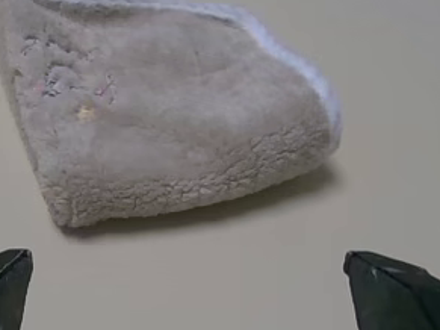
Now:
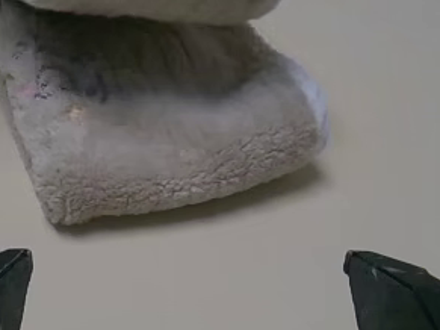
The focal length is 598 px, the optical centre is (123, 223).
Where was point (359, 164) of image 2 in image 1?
[370, 165]
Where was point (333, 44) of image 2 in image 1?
[344, 42]
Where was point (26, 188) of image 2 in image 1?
[33, 189]
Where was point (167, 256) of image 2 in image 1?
[175, 259]
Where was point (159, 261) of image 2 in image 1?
[167, 264]
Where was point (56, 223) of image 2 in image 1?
[63, 225]
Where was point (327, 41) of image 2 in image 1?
[338, 39]
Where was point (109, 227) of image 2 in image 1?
[116, 229]
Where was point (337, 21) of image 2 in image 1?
[349, 19]
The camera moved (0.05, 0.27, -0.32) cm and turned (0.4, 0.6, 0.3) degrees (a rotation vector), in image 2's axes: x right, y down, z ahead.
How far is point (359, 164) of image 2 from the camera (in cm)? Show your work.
Same point in image 1: (370, 165)
Lens distortion: small
Without the rotation = (370, 165) rotated by (-0.4, -0.6, -0.3) degrees = (362, 168)
Parallax in y = 168 − 164 = 4 px, too small to triangulate
Depth ≈ 31.1 cm
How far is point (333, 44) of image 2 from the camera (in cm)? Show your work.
Same point in image 1: (344, 42)
Lens distortion: small
Without the rotation = (344, 42) rotated by (-0.4, -0.6, -0.3) degrees = (336, 46)
Parallax in x = 336 − 333 = 3 px, too small to triangulate
Depth ≈ 39.5 cm
